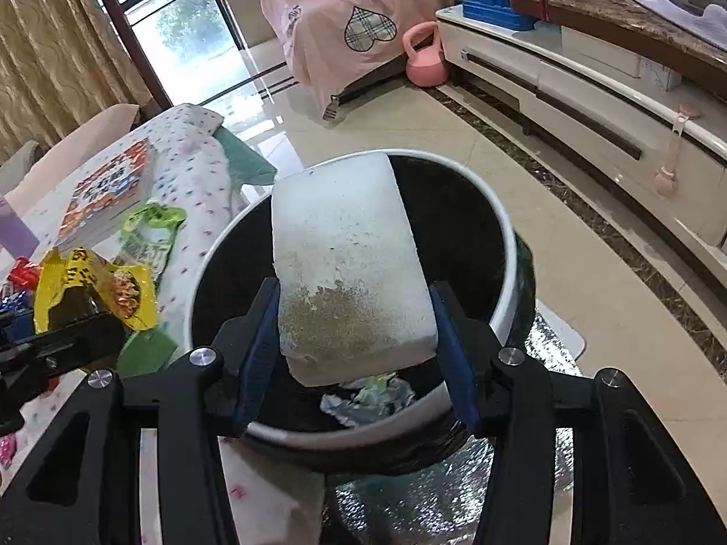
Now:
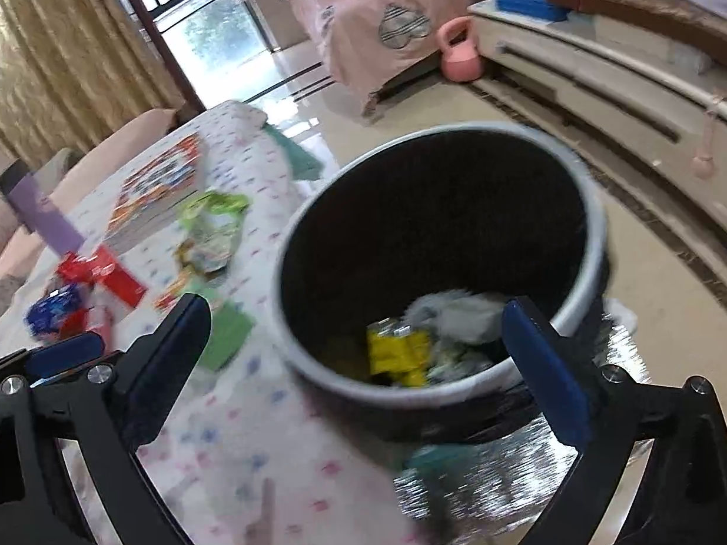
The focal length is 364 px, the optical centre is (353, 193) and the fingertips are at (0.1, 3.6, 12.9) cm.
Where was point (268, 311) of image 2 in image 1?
[185, 333]
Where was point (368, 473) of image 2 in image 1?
[275, 498]
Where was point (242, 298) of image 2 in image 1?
[168, 318]
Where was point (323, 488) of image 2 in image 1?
[236, 509]
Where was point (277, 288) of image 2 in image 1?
[193, 313]
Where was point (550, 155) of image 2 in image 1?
[475, 188]
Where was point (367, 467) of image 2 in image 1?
[273, 491]
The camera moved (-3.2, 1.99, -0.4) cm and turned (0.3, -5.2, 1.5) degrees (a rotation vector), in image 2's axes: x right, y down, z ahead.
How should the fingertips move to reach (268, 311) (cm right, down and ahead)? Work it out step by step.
Match in image 1: (185, 333)
Lens distortion: too large to triangulate
Estimated depth ≈ 19.6 cm
Right of the camera ≈ -4.8 cm
Down from the camera ≈ 6.7 cm
From the fingertips = (right, down, depth) - fingertips = (-4.8, 6.7, 19.6) - (0.1, 3.6, 12.9) = (-4.9, 3.1, 6.7) cm
Would the fingertips close on that exact spot? no
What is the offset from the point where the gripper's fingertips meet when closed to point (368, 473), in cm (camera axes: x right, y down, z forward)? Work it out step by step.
Match in image 1: (275, 498)
Lens distortion: too large to triangulate
Estimated depth ≈ 14.3 cm
Right of the camera ≈ 0.8 cm
Down from the camera ≈ 14.1 cm
From the fingertips = (right, down, depth) - fingertips = (0.8, 14.1, 14.3) - (0.1, 3.6, 12.9) = (0.7, 10.5, 1.4) cm
Would the fingertips close on that exact spot? no
